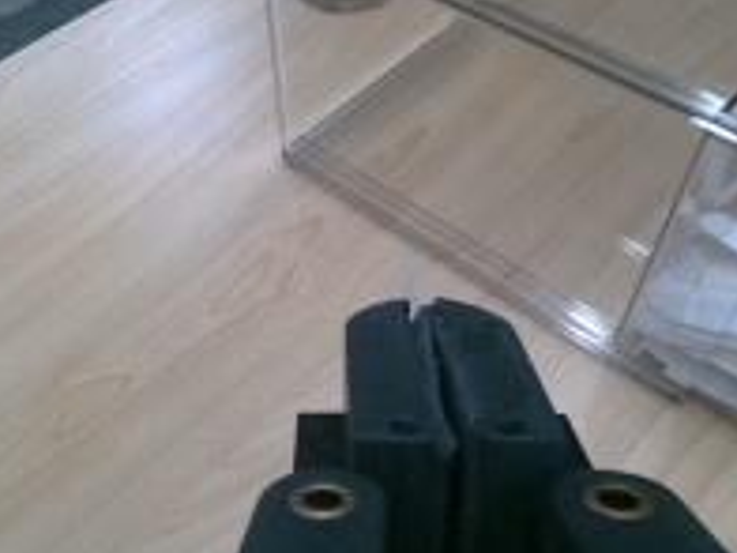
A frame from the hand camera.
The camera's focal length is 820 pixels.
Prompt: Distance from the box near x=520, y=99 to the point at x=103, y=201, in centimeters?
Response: 19.1 centimeters

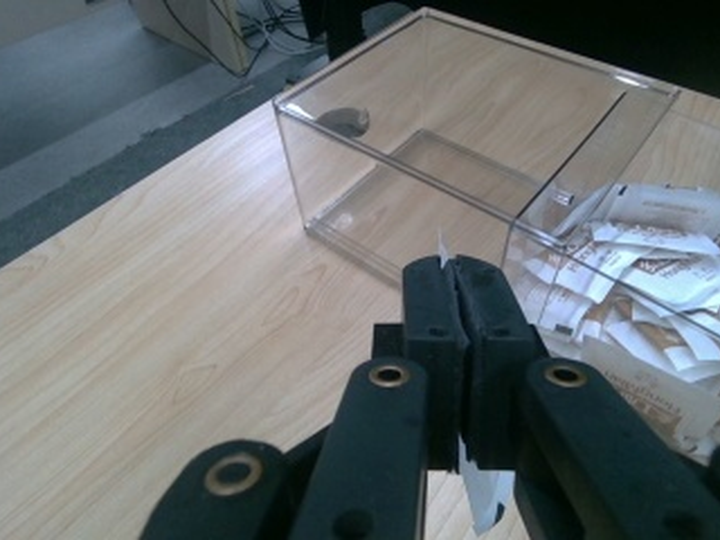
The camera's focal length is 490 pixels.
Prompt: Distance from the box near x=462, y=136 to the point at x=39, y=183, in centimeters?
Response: 135.9 centimeters

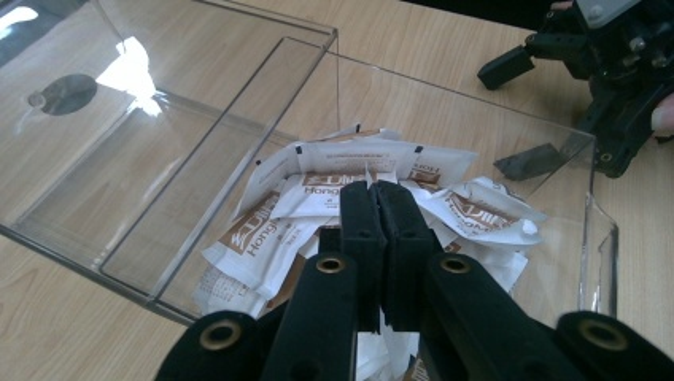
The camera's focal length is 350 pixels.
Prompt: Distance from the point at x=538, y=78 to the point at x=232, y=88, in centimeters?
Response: 27.9 centimeters

